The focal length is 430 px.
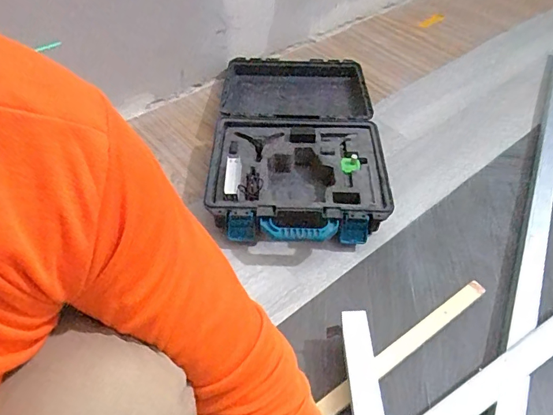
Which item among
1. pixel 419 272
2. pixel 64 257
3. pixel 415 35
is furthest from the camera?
pixel 415 35

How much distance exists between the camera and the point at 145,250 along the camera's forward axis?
0.837 ft

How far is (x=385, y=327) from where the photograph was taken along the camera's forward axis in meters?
0.665

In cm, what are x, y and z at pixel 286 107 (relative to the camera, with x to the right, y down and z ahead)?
(2.4, -24.7, 106.2)

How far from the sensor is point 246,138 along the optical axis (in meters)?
0.889

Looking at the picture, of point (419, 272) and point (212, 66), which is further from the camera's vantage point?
point (212, 66)

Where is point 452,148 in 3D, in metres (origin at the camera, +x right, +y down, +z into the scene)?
(0.388, -0.130, 0.941)

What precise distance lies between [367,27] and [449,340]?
96.6cm

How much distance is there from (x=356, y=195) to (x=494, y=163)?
37.8 cm

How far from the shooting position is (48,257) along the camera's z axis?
0.213 meters

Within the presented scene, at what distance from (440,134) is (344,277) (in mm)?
455

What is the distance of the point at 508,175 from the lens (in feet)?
2.961

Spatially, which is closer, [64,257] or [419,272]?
[64,257]

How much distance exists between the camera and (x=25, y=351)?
9.46 inches

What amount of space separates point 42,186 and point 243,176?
0.598 m

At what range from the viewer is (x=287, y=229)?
720mm

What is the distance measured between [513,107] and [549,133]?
0.105m

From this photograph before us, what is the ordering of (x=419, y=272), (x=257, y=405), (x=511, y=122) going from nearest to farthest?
(x=257, y=405)
(x=419, y=272)
(x=511, y=122)

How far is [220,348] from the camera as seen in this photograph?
30.7cm

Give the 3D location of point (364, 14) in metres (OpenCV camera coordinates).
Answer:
(0.276, -0.606, 1.341)

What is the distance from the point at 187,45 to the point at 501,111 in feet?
2.547

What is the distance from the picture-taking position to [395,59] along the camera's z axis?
3.992ft

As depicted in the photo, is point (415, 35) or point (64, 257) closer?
point (64, 257)
